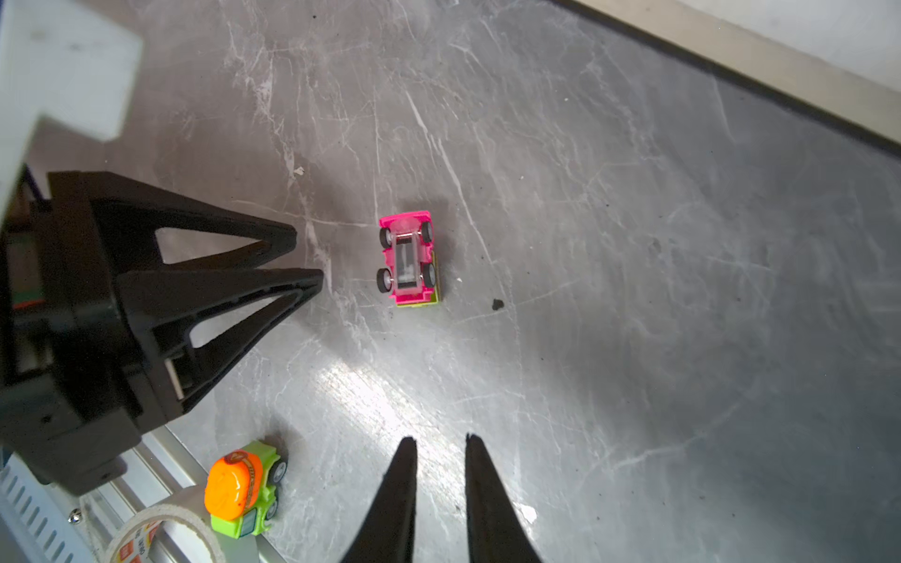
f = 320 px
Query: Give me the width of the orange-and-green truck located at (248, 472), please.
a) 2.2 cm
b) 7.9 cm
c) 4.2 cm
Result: c)
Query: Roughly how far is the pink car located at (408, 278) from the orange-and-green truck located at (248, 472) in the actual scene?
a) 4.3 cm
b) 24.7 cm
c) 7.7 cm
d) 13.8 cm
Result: d)
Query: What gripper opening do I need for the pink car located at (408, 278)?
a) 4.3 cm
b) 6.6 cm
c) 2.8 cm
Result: c)
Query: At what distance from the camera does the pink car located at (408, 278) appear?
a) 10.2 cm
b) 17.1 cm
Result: b)
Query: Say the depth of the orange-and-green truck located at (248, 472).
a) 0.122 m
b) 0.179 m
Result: b)
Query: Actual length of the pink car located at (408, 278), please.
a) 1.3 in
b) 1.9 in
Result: b)
